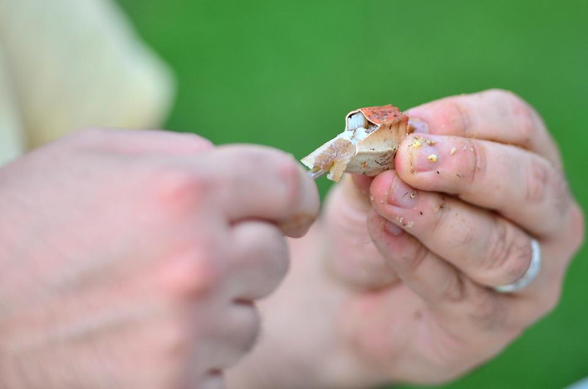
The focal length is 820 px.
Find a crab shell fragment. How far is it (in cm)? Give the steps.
Location: (362, 143)
Endpoints: (310, 168), (408, 117)
Size in the image = √((408 − 310)² + (168 − 117)²) = 110 px
Real size ≈ 3.8 cm
Depth = focal length × real size / size in the image = 820 × 3.8 / 110 = 28.3 cm
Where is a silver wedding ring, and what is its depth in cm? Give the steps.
Location: (527, 274)
Endpoints: (509, 292), (540, 247)
Size in the image = √((540 − 509)² + (292 − 247)²) = 55 px
Real size ≈ 2.1 cm
Depth = focal length × real size / size in the image = 820 × 2.1 / 55 = 31.3 cm
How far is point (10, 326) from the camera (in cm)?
23.4
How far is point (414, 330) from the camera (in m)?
0.361
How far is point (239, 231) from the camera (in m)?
0.241
